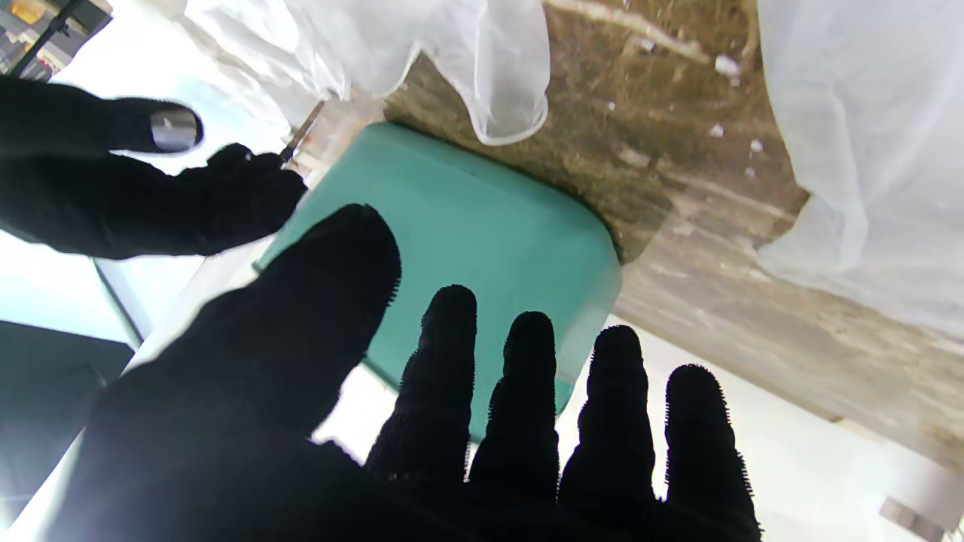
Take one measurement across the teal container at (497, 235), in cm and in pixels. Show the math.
Physical span ≈ 14.3 cm
Edge pixels: (382, 378), (515, 173)
Span in the image = √((515 − 382)² + (378 − 173)²) = 244 px
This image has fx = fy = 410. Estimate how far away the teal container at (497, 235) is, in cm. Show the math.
Depth = focal length × physical span / span in the image = 410 × 14.3 / 244 = 24.0 cm
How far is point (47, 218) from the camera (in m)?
0.17
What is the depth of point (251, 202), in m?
0.22
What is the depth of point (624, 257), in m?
0.30
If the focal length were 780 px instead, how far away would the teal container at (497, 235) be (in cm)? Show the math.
Depth = focal length × physical span / span in the image = 780 × 14.3 / 244 = 45.7 cm
